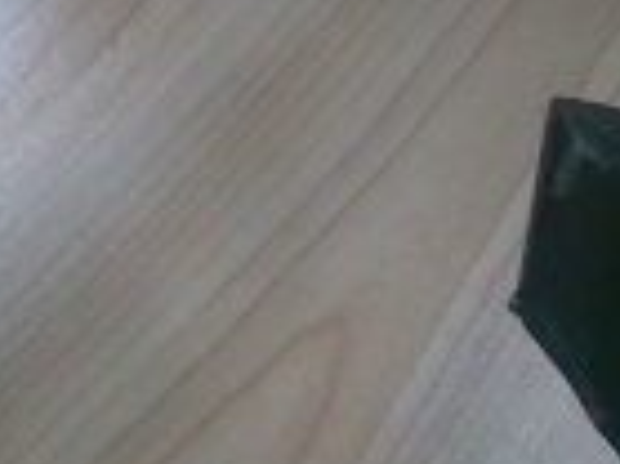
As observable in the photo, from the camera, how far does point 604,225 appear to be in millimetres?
98

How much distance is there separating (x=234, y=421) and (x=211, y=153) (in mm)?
40

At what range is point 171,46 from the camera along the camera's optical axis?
0.150 meters

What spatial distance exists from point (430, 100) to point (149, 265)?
5.5 centimetres

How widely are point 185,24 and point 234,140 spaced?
0.068ft

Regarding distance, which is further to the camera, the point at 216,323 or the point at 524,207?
the point at 524,207

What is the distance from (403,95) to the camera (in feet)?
0.531

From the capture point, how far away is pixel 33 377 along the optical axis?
130 millimetres

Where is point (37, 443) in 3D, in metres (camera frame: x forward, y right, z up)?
(0.128, -0.037, -0.029)

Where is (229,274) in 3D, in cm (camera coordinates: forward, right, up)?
(14.4, -1.2, -0.6)

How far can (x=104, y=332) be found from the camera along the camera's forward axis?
0.444ft

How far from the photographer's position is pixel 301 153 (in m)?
0.153

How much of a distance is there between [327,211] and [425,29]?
38mm

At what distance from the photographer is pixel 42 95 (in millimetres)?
141

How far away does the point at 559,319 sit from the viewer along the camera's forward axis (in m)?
0.107

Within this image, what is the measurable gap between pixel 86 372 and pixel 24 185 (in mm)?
28

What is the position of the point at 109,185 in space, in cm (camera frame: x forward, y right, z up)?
(14.1, -3.0, 0.7)

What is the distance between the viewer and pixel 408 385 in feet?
0.489
